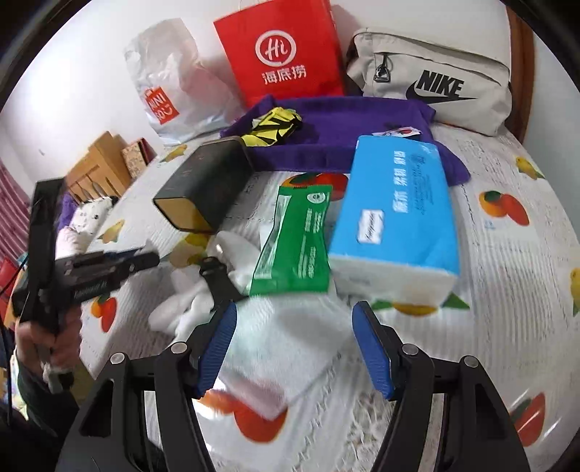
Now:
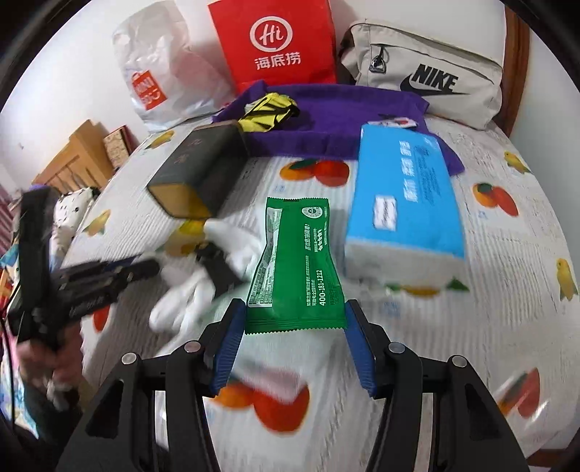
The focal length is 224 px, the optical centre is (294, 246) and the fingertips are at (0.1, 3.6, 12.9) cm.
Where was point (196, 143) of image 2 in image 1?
[200, 159]
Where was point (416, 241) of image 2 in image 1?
[403, 256]
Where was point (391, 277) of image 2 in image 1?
[381, 293]
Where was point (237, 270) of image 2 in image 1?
[238, 285]
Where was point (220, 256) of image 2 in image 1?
[224, 271]
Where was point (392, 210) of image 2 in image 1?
[378, 223]
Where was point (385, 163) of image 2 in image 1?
[376, 174]
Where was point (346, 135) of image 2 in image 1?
[345, 147]
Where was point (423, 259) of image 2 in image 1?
[412, 275]
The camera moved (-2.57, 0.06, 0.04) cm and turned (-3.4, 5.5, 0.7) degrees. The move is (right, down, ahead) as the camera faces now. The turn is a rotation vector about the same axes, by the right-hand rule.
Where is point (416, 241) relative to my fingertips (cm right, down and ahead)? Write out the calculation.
Match in image 1: (403, 256)
Lens distortion: too large to triangulate
Depth: about 12.8 cm
Right of the camera: about 7.8 cm
Down from the camera: about -0.3 cm
From the fingertips = (right, down, depth) - fingertips = (7.8, -0.3, 12.8) - (0.1, 3.6, 12.9) = (7.7, -3.9, -0.1) cm
Between the fingers? no
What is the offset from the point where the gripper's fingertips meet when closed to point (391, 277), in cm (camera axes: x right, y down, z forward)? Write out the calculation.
Match in image 1: (381, 293)
Lens distortion: small
Corrected for the turn = (381, 293) rotated by (3.4, -5.5, -0.7) degrees = (357, 277)
Shift in x = 357 - 391 = -34 px
Pixels from centre = 357 - 294 = 63 px
Depth = (focal length * move right - pixels from centre * move ahead) / shift = (224 * (-2.57) - 63 * 0.04) / (-34) = (-575.68 - 2.52) / (-34) = -578.2 / (-34) = 17.0 cm
Right of the camera: about 8.0 cm
Down from the camera: about 2.5 cm
From the fingertips = (right, down, depth) - fingertips = (8.0, 2.5, 17.0) - (0.1, 3.6, 12.9) = (7.9, -1.1, 4.1) cm
Between the fingers? no
